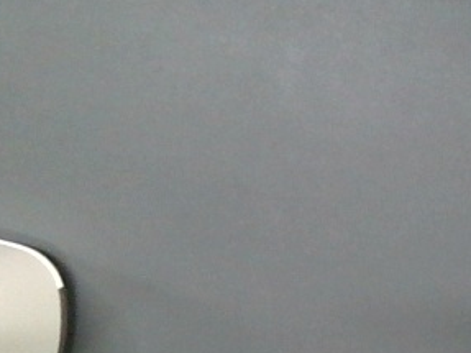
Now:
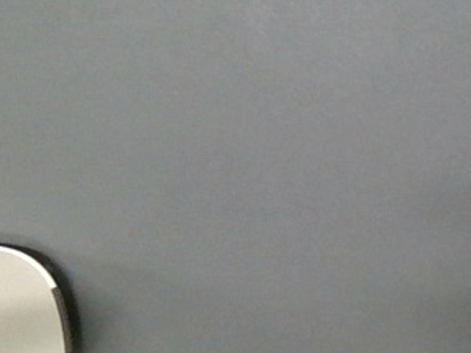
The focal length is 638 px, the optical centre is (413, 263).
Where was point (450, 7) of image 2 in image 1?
[449, 92]
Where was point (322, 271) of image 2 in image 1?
[309, 301]
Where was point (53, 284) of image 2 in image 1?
[60, 284]
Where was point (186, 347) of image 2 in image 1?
out of view
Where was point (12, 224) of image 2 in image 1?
[30, 226]
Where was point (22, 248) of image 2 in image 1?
[34, 250]
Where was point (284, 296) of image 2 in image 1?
[272, 320]
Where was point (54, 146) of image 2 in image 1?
[86, 162]
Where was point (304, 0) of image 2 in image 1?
[329, 70]
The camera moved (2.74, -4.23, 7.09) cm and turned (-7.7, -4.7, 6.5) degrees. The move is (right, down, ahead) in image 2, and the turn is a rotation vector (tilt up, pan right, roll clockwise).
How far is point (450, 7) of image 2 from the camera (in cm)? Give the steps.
Same point in image 1: (449, 92)
Lens distortion: small
With the camera's turn undone = (449, 92) rotated by (7.7, 4.7, -6.5) degrees = (479, -12)
Disparity in x = 479 - 450 = 29 px
Pixels from centre = 479 - 413 = 66 px
Depth = (focal length · move right - pixels from centre · move ahead) / disparity = (638 · 2.74 - 66 · 7.09) / 29 = (1748.12 - 467.94) / 29 = 1280.18 / 29 = 44.1 cm
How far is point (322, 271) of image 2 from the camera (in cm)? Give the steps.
Same point in image 1: (309, 301)
Lens distortion: small
With the camera's turn undone = (309, 301) rotated by (7.7, 4.7, -6.5) degrees = (362, 224)
Disparity in y = 224 - 271 = -47 px
Pixels from centre = 224 - 263 = -39 px
Depth = (focal length · move down - pixels from centre · move ahead) / disparity = (638 · (-4.23) - (-39) · 7.09) / (-47) = (-2698.74 - (-276.51)) / (-47) = -2422.23 / (-47) = 51.5 cm
